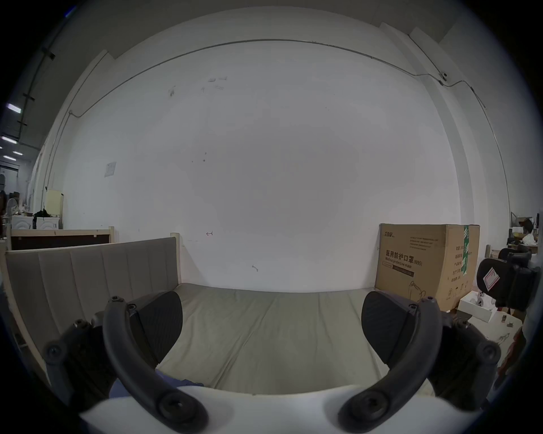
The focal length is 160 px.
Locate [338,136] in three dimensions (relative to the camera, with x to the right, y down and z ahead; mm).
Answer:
(515, -628, 1066)

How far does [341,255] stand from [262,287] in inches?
23.47

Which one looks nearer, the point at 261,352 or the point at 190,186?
the point at 261,352

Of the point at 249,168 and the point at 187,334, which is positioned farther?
the point at 249,168

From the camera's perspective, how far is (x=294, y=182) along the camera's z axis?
106.9 cm

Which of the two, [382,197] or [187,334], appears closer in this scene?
[187,334]

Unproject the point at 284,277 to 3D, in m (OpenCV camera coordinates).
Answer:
(0.085, 0.410, 1.046)

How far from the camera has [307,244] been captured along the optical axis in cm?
105.2

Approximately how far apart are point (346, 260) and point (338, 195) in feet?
1.510

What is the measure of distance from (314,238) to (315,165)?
0.506 m

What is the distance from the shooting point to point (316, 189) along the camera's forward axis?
41.86 inches

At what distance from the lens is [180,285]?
98.0cm

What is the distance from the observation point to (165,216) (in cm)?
108.9

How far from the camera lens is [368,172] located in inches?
41.41

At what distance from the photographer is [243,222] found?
1.070m

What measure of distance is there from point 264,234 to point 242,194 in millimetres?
306

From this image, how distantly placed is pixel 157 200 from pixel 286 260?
3.638ft

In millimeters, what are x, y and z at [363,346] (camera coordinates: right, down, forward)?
(354, 497, 422)

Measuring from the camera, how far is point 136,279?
1.935 ft

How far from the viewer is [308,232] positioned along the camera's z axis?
1.055m

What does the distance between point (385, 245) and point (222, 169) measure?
1293 mm
